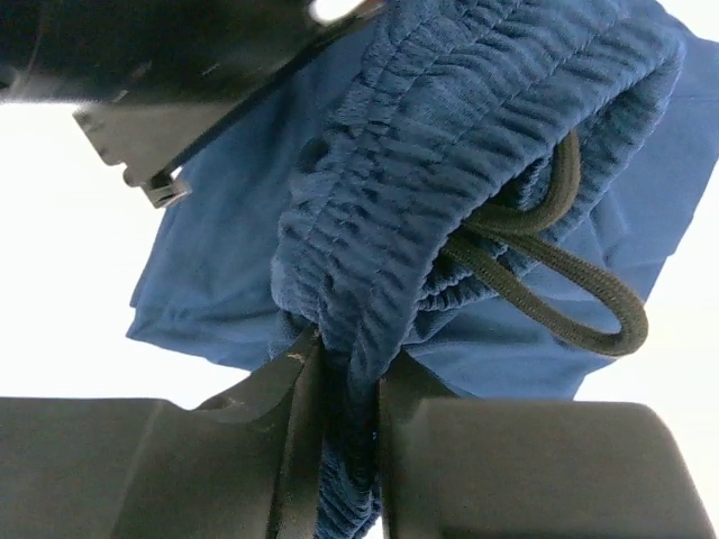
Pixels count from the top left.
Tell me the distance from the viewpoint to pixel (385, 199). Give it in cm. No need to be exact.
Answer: That's 10cm.
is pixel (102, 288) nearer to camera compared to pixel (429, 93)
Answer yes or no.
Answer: no
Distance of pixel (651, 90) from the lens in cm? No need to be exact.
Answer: Roughly 11cm from the viewpoint.
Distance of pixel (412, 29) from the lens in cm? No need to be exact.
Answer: Depth: 10cm.
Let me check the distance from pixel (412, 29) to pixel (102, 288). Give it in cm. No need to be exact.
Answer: Roughly 22cm.
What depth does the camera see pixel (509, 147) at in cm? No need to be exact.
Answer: It's roughly 9cm from the lens.
